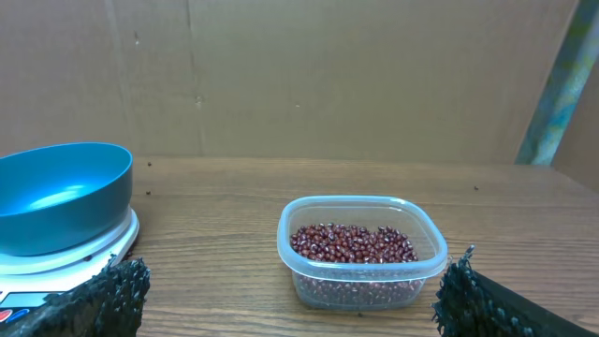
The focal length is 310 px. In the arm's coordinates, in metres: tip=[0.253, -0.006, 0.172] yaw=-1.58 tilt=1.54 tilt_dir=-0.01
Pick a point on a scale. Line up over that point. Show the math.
Scale: pixel (40, 275)
Spot straight below the gripper: below the picture
Error right in the picture ≈ -0.248 m
Error up in the picture ≈ 0.149 m
Picture right, in the arm's axes = (cos(yaw), sin(yaw)) = (cos(-1.58), sin(-1.58)) = (-0.009, -1.000)
Picture up, in the arm's axes = (-sin(yaw), cos(yaw)) = (1.000, -0.009)
Move = error right * picture right + error up * picture up = -0.248 * (-0.009, -1.000) + 0.149 * (1.000, -0.009) = (0.151, 0.247) m
Target = tip + move = (0.253, -0.006) + (0.151, 0.247) = (0.404, 0.241) m
Length of the move = sqrt(0.151^2 + 0.247^2) = 0.289 m
Lined up already (within 0.02 m)? 0.289 >= 0.02, so no
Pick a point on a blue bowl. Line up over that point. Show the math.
Blue bowl: pixel (65, 182)
Spot straight below the gripper: below the picture
Error right in the picture ≈ -0.302 m
Error up in the picture ≈ 0.275 m
Picture right, in the arm's axes = (cos(yaw), sin(yaw)) = (cos(-1.58), sin(-1.58)) = (-0.009, -1.000)
Picture up, in the arm's axes = (-sin(yaw), cos(yaw)) = (1.000, -0.009)
Move = error right * picture right + error up * picture up = -0.302 * (-0.009, -1.000) + 0.275 * (1.000, -0.009) = (0.278, 0.300) m
Target = tip + move = (0.253, -0.006) + (0.278, 0.300) = (0.531, 0.294) m
Length of the move = sqrt(0.278^2 + 0.300^2) = 0.409 m
Lined up already (within 0.02 m)? 0.409 >= 0.02, so no
